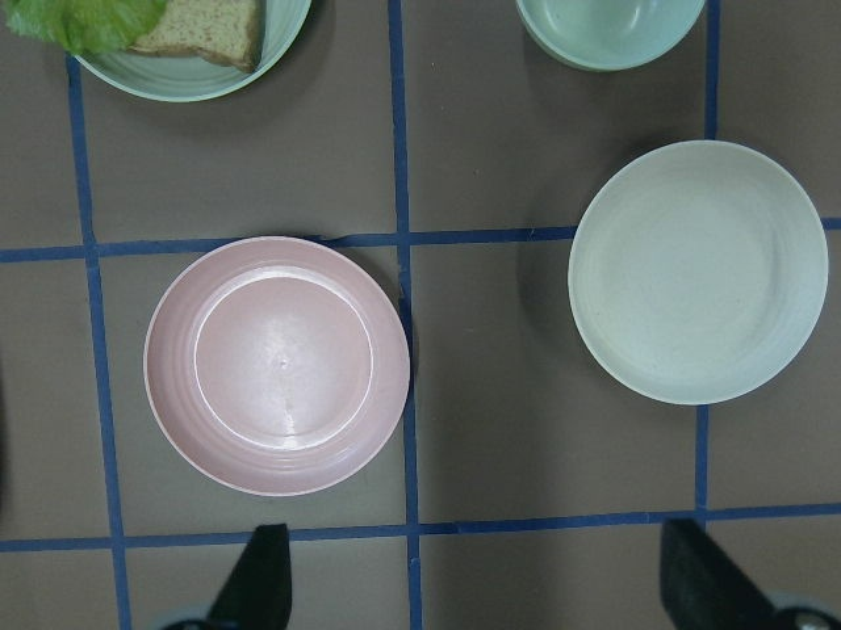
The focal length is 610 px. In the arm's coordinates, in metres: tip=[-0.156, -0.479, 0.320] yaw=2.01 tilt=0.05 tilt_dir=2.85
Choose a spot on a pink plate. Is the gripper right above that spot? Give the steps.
Pink plate: at (276, 364)
Going straight down, the gripper lands at: (427, 358)
Error right in the picture ~ -0.122 m
Error up in the picture ~ -0.001 m
Picture right, in the arm's axes = (cos(yaw), sin(yaw)) = (cos(2.01), sin(2.01)) = (-0.425, 0.905)
Picture up, in the arm's axes = (-sin(yaw), cos(yaw)) = (-0.905, -0.425)
Move = error right * picture right + error up * picture up = -0.122 * (-0.425, 0.905) + (-0.001) * (-0.905, -0.425) = (0.053, -0.110) m
Goal = tip + move = (-0.156, -0.479) + (0.053, -0.110) = (-0.103, -0.589) m
Length of the move = sqrt(0.053**2 + (-0.110)**2) = 0.122 m
Lined up (within 0.02 m)? 0.122 >= 0.02, so no
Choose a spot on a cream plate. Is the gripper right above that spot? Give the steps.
Cream plate: at (697, 271)
Going straight down, the gripper lands at: (427, 358)
Error right in the picture ~ 0.215 m
Error up in the picture ~ 0.066 m
Picture right, in the arm's axes = (cos(yaw), sin(yaw)) = (cos(2.01), sin(2.01)) = (-0.425, 0.905)
Picture up, in the arm's axes = (-sin(yaw), cos(yaw)) = (-0.905, -0.425)
Move = error right * picture right + error up * picture up = 0.215 * (-0.425, 0.905) + 0.066 * (-0.905, -0.425) = (-0.151, 0.167) m
Goal = tip + move = (-0.156, -0.479) + (-0.151, 0.167) = (-0.307, -0.312) m
Length of the move = sqrt((-0.151)**2 + 0.167**2) = 0.225 m
Lined up (within 0.02 m)? 0.225 >= 0.02, so no
